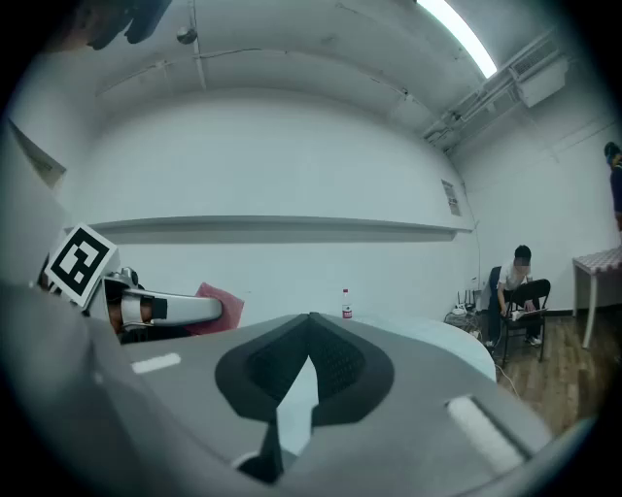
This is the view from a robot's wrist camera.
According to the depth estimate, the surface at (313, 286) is 1104 mm from the camera.
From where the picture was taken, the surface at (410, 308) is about 1336 mm away.
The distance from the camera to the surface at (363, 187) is 1206 mm.
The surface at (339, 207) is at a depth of 1093 mm.
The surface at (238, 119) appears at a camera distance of 1010 mm.
